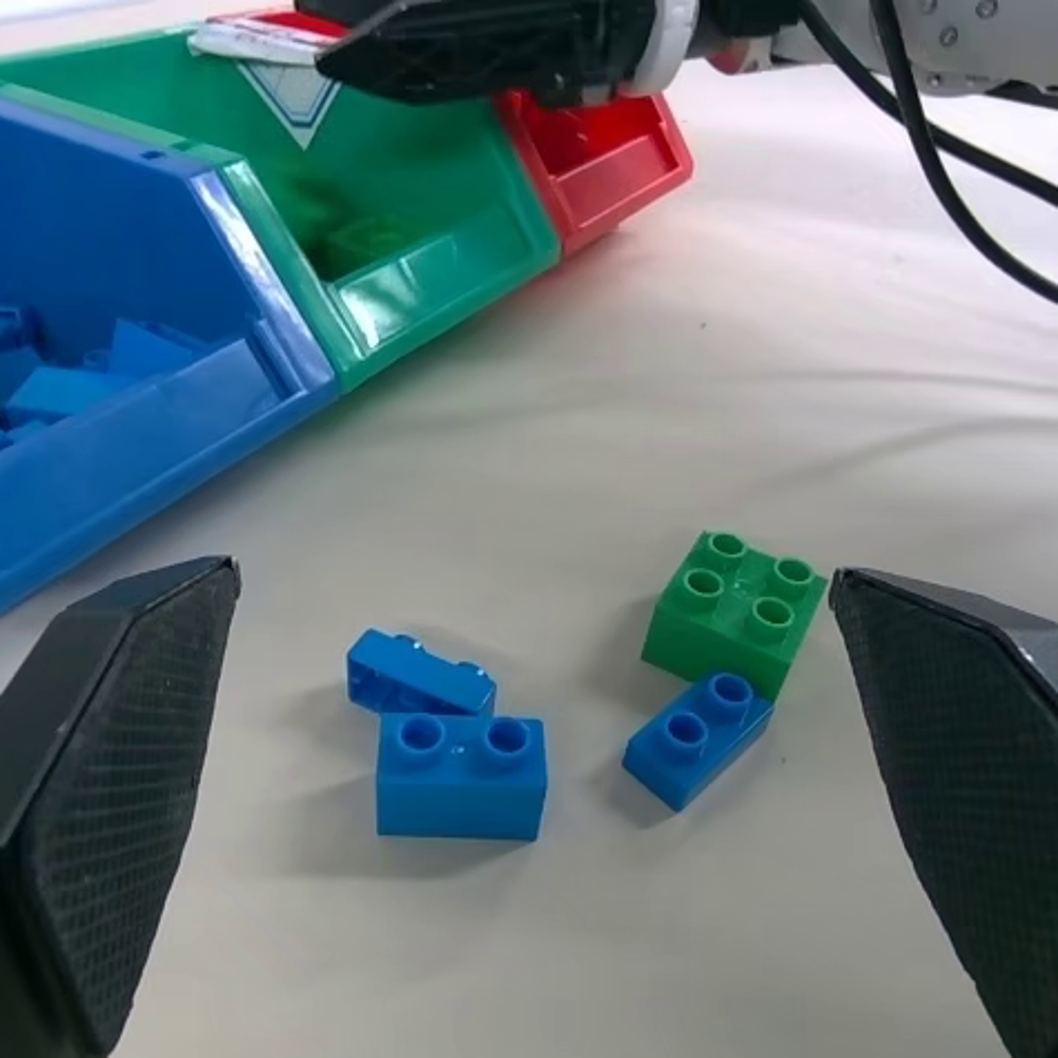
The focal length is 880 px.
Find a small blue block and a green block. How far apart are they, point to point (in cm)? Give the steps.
Small blue block: pixel (678, 756), depth: about 17.4 cm
Green block: pixel (736, 611), depth: about 20.1 cm
Offset in the image plane: about 3.3 cm
Depth offset = 20.1 - 17.4 = 2.7 cm
Distance = sqrt(offset in the image plane^2 + depth offset^2) = sqrt(3.3^2 + 2.7^2) = 4.3 cm
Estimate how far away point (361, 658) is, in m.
0.19
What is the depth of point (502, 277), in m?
0.29
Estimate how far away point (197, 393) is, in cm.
21.6
